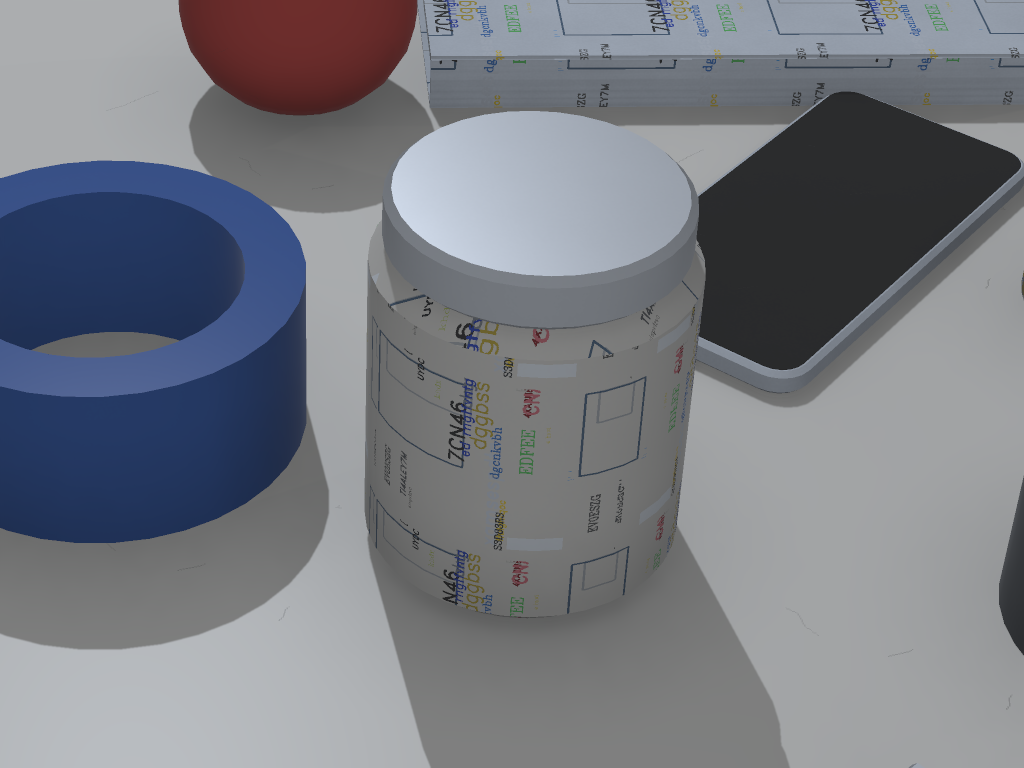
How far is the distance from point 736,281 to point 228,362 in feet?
0.582

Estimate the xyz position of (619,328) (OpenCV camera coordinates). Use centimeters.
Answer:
(2.5, -1.3, 56.5)

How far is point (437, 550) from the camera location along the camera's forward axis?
604 millimetres

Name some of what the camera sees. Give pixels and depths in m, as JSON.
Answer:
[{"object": "jar", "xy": [530, 361], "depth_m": 0.560}]

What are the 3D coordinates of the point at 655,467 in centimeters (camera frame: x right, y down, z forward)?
(3.5, 2.0, 59.8)

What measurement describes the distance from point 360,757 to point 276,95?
0.269 m

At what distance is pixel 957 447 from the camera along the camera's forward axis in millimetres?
681

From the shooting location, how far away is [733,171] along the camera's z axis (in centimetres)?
77.3

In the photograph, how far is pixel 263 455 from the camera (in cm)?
64.5

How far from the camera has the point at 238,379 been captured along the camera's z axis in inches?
24.44

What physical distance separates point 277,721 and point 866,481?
182 millimetres

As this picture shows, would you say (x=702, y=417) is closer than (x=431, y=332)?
No

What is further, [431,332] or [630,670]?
[630,670]

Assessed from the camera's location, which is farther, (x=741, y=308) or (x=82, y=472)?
(x=741, y=308)

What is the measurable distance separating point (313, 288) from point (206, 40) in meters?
0.099

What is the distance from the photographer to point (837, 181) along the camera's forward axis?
0.771 metres

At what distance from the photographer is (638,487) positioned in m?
0.596

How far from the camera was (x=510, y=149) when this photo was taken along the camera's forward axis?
0.594 metres
